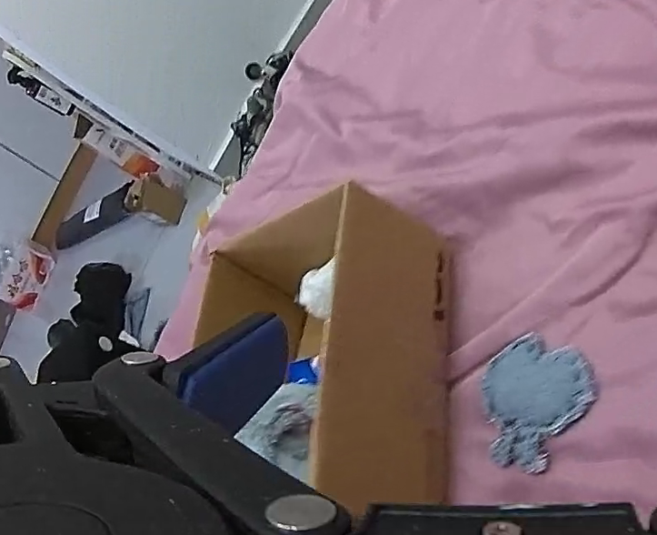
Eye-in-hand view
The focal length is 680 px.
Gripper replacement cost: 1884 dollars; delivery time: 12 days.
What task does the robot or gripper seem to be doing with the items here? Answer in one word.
Packing

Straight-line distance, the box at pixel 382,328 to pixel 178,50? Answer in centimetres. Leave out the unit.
128.3

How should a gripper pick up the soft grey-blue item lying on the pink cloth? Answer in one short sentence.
Pinch it gently near the middle and lift it without catching the cloth underneath.

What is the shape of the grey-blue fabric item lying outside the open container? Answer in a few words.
Rounded, with a smaller lobed end

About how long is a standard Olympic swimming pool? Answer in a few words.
50 metres

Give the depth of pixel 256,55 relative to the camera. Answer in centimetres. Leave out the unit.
157.0

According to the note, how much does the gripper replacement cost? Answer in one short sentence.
The gripper replacement costs 1884 dollars.

